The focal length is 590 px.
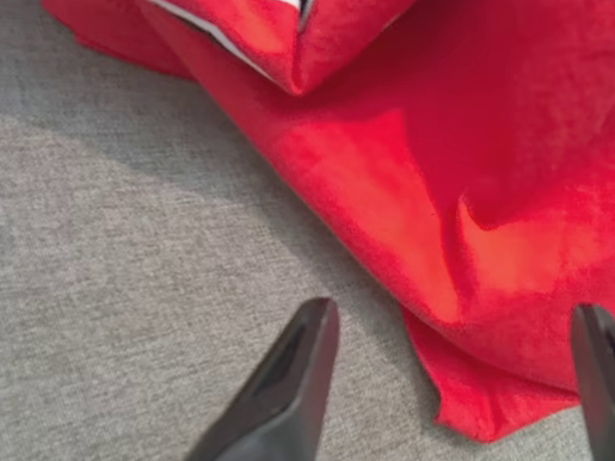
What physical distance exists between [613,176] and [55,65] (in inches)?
5.71

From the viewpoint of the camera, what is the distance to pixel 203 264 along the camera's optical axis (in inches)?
5.78

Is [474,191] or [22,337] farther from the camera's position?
[474,191]

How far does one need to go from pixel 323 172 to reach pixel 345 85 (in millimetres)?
31

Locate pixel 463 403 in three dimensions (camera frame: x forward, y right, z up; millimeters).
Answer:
(152, 42, -47)

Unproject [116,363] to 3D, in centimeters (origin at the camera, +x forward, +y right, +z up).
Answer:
(12.8, -3.9, -2.8)

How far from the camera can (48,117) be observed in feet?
0.50

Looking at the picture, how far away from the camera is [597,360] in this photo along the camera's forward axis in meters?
0.09

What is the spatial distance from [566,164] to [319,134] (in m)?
0.07

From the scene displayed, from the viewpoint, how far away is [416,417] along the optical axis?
148mm

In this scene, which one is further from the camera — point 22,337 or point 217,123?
point 217,123

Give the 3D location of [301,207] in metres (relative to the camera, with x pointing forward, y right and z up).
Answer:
(0.166, -0.001, 0.006)

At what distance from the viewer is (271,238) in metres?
0.16

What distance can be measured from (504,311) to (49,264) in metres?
0.11

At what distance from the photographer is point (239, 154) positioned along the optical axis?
16.7 centimetres

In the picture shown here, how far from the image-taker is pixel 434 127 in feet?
0.55

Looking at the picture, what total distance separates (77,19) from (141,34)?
0.01 m

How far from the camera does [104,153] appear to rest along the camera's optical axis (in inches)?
5.99

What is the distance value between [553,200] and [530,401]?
58 mm

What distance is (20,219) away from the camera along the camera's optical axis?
0.14 m
